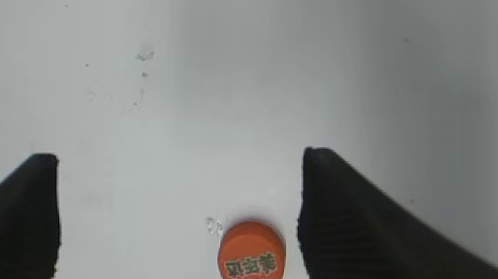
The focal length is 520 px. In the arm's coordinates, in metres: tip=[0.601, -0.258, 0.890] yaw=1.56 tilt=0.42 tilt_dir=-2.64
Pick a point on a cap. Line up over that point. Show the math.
Cap: at (252, 253)
Where the gripper would land: (230, 122)
Error right in the picture ≈ 0.011 m
Error up in the picture ≈ -0.055 m
Picture right, in the arm's axes = (cos(yaw), sin(yaw)) = (cos(1.56), sin(1.56)) = (0.011, 1.000)
Picture up, in the arm's axes = (-sin(yaw), cos(yaw)) = (-1.000, 0.011)
Move = error right · picture right + error up · picture up = 0.011 · (0.011, 1.000) + (-0.055) · (-1.000, 0.011) = (0.055, 0.010) m
Target = tip + move = (0.601, -0.258) + (0.055, 0.010) = (0.656, -0.248) m
Distance to move = √(0.055² + 0.010²) = 0.056 m
Lined up before the move (within 0.02 m)? 0.056 ≥ 0.02, so no
